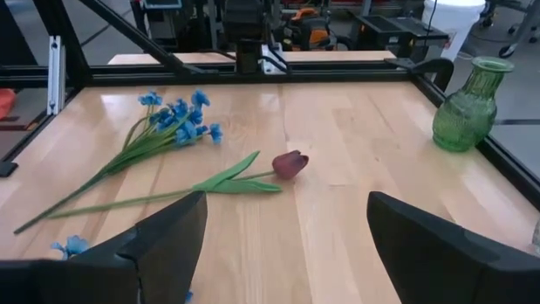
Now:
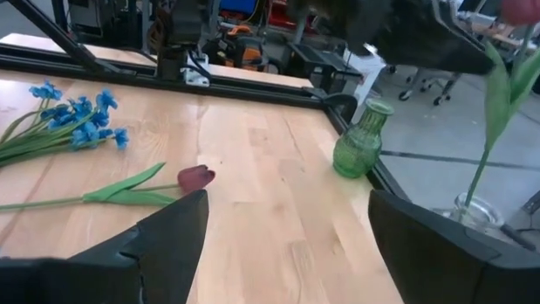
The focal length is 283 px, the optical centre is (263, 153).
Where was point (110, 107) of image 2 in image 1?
[203, 105]
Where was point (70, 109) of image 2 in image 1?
[170, 112]
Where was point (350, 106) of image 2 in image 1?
[445, 71]
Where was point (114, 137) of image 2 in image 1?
[210, 133]
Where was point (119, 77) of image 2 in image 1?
[205, 77]
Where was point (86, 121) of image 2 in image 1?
[185, 121]
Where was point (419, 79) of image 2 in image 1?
[526, 27]
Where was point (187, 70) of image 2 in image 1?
[263, 61]
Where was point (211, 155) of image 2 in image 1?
[300, 141]
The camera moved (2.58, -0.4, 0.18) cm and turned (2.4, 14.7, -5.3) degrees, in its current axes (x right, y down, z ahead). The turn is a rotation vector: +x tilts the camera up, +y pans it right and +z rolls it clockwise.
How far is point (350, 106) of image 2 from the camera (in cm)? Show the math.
Match in image 1: (445, 71)
Lens distortion: small
With the camera's turn undone = (445, 71) rotated by (-2.4, -14.7, 5.3) degrees = (359, 104)
Parallax in x = 359 - 350 = 9 px, too small to triangulate
Depth by eye ≈ 70.0 cm
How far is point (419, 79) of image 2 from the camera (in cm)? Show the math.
Match in image 1: (526, 27)
Lens distortion: small
With the camera's turn undone = (526, 27) rotated by (-2.4, -14.7, 5.3) degrees = (420, 78)
Parallax in x = 420 - 419 = 1 px, too small to triangulate
Depth by eye ≈ 357.5 cm
